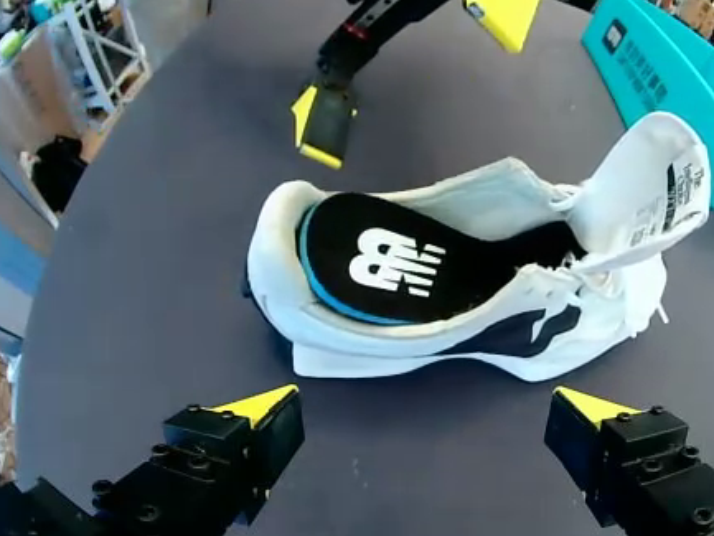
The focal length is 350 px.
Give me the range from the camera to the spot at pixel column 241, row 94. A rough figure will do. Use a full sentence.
Looking through the camera, the spot at pixel column 241, row 94 is about 33 cm away.
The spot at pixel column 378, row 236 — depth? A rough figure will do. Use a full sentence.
Looking through the camera, the spot at pixel column 378, row 236 is about 15 cm away.
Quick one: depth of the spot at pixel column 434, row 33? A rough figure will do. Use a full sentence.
The spot at pixel column 434, row 33 lies at roughly 39 cm from the camera.
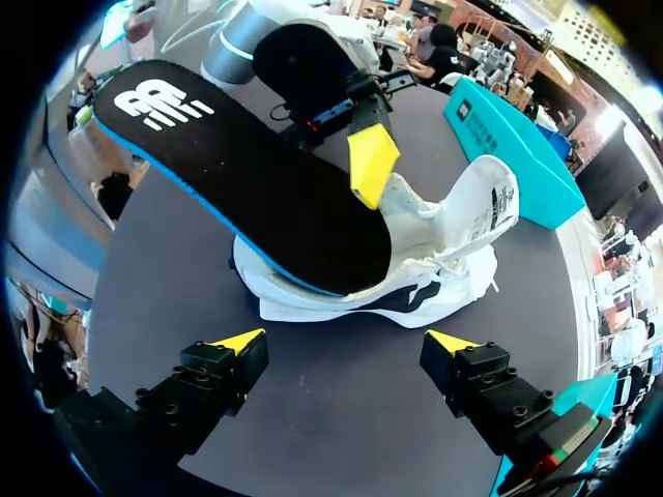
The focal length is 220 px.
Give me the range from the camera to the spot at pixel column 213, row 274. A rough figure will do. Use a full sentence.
Looking through the camera, the spot at pixel column 213, row 274 is about 21 cm away.
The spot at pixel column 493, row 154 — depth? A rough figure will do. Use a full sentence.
Looking through the camera, the spot at pixel column 493, row 154 is about 32 cm away.
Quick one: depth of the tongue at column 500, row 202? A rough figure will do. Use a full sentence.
The tongue at column 500, row 202 lies at roughly 12 cm from the camera.
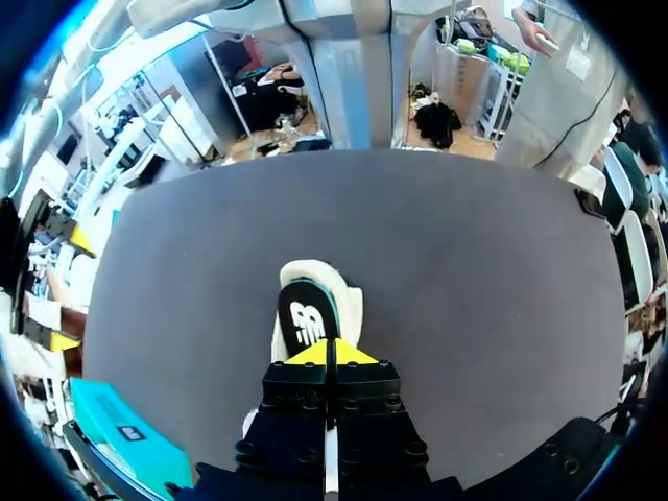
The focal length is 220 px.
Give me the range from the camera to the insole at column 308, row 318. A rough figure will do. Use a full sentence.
Looking through the camera, the insole at column 308, row 318 is about 20 cm away.
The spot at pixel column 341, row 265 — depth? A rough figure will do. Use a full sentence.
Looking through the camera, the spot at pixel column 341, row 265 is about 32 cm away.
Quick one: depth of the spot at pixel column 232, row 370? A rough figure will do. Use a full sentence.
The spot at pixel column 232, row 370 lies at roughly 28 cm from the camera.
